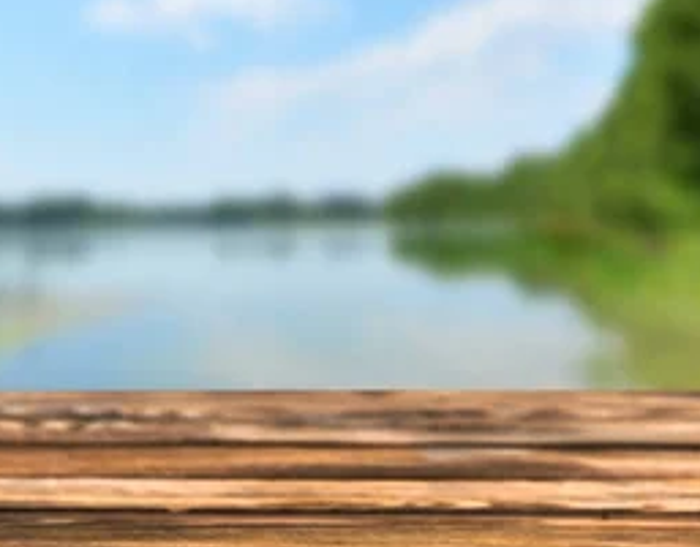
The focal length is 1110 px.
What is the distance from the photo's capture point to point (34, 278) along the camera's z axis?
33.8 feet

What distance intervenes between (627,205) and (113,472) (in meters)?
14.4

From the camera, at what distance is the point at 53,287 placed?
35.0ft

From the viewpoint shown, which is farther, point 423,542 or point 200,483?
point 200,483

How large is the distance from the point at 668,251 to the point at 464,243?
10445 millimetres

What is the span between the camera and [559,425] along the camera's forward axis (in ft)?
4.35

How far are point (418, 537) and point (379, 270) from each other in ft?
49.5

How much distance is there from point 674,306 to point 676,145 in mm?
1826

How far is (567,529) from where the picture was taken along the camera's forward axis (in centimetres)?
93

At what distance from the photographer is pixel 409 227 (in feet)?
109

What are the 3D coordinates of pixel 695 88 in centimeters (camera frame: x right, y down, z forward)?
(338, -182, 1097)

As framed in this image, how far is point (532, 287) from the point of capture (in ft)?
46.1

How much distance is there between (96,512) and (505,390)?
76 centimetres

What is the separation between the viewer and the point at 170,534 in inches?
35.5

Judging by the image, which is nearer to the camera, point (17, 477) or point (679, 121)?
point (17, 477)

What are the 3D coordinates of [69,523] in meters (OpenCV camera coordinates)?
(-0.23, 0.21, 0.93)

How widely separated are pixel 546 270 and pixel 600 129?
7.69 feet

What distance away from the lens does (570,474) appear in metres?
1.11

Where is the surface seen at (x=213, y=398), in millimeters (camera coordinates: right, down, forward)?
(-177, 161, 1447)

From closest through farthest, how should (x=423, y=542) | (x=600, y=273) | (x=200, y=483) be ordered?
(x=423, y=542)
(x=200, y=483)
(x=600, y=273)

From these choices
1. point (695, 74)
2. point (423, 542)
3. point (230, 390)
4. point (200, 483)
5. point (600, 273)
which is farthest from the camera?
point (600, 273)

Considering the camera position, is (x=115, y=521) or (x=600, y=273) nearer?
(x=115, y=521)

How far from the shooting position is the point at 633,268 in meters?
13.2
